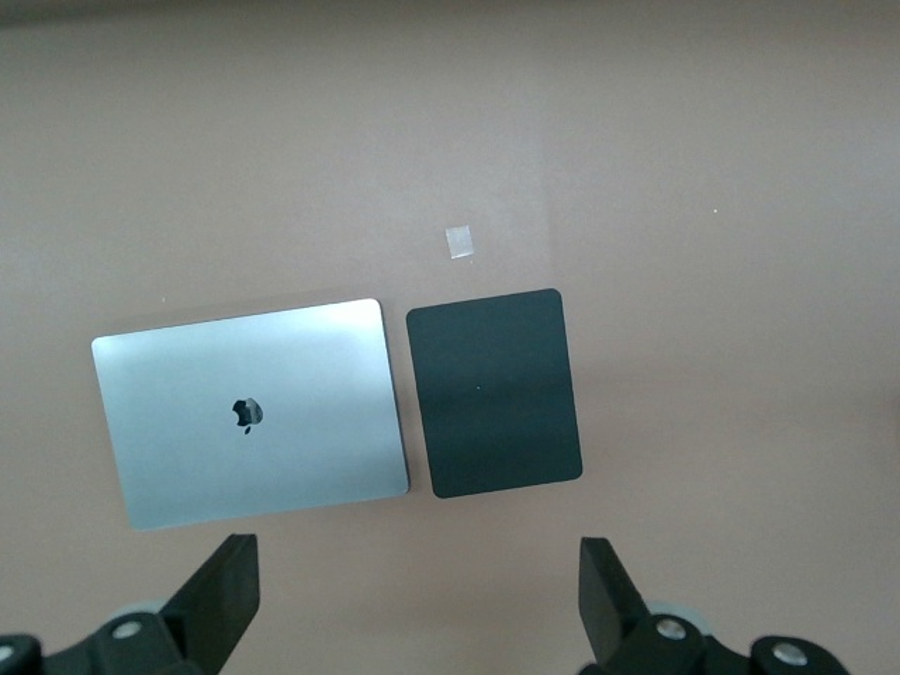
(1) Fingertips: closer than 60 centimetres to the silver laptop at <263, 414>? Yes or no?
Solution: yes
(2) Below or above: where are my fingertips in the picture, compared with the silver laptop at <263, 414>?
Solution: below
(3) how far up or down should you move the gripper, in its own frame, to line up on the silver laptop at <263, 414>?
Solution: down: 4.7 centimetres
